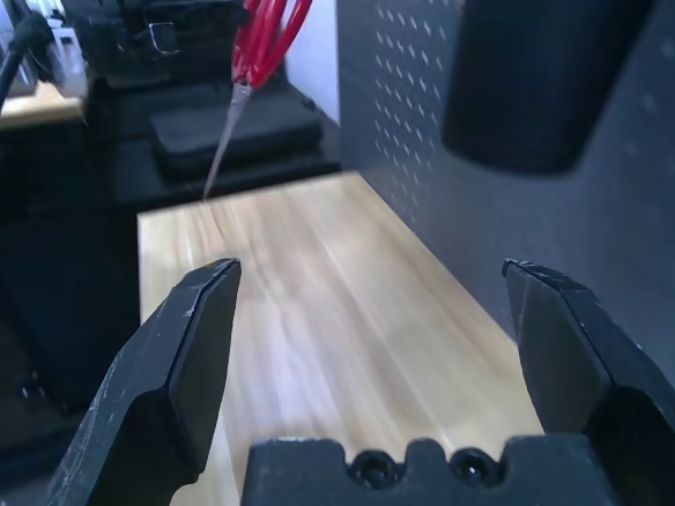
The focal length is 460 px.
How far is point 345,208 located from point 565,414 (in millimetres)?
478

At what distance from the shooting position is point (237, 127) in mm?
909

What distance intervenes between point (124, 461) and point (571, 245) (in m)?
0.29

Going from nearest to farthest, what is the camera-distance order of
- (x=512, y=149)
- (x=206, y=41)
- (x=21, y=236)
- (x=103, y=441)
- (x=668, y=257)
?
(x=103, y=441) < (x=512, y=149) < (x=668, y=257) < (x=206, y=41) < (x=21, y=236)

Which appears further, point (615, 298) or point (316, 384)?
point (316, 384)

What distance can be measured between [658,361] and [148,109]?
1254mm

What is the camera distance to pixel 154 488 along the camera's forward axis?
7.9cm

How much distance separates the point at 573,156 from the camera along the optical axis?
186 millimetres

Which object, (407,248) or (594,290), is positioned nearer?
(594,290)

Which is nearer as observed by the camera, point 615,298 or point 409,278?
point 615,298

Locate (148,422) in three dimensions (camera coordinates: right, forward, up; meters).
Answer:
(-0.032, 0.078, -0.029)

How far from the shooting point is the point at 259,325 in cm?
40.0

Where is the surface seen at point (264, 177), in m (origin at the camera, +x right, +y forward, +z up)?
(-0.140, 0.876, 0.146)

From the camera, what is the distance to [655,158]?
0.744 ft

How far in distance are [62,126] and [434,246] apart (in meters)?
0.47

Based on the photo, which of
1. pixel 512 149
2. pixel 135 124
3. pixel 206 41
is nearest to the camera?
pixel 512 149

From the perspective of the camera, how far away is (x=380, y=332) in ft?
1.28

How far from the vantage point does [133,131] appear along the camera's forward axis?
1.08 meters

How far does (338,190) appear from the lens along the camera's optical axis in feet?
1.96

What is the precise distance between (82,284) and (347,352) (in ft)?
2.20

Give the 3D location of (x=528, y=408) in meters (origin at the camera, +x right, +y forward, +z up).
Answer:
(0.134, 0.321, -0.109)

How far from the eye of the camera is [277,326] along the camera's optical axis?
15.69 inches

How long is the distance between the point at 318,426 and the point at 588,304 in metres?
0.26
